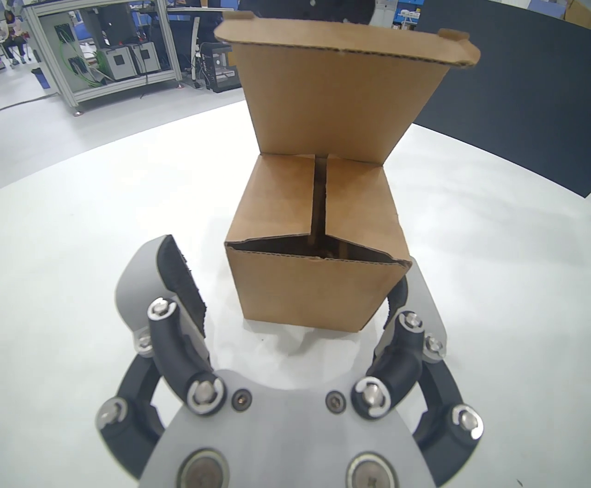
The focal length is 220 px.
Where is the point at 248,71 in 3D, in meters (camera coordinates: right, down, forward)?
(-0.016, -0.072, 0.087)

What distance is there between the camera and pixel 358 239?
95 mm

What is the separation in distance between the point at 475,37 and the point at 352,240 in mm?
992

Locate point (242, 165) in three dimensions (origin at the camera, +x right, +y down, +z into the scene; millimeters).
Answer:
(-60, -108, 289)

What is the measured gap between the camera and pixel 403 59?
75 millimetres

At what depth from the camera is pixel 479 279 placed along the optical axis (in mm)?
183

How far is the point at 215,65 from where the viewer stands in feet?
7.932

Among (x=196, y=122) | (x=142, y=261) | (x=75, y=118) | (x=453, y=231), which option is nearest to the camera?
(x=142, y=261)

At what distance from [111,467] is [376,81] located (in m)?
0.222

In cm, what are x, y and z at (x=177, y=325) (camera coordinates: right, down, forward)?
(-3.9, 2.8, 7.7)

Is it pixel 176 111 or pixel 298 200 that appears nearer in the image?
pixel 298 200

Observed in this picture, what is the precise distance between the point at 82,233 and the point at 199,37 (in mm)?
3442

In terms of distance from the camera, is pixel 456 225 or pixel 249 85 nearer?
pixel 249 85

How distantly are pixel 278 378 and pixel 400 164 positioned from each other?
30.4 centimetres

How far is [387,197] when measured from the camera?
0.113m

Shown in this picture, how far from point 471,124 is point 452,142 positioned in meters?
0.596

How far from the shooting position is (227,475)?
4.5cm

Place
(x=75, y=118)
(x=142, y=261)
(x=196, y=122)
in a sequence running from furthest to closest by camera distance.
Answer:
(x=75, y=118)
(x=196, y=122)
(x=142, y=261)

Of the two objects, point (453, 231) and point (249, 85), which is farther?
point (453, 231)

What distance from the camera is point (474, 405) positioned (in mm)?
123

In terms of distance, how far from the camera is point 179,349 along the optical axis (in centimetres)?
7.1

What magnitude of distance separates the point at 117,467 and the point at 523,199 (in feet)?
1.494

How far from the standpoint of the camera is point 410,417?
120 millimetres
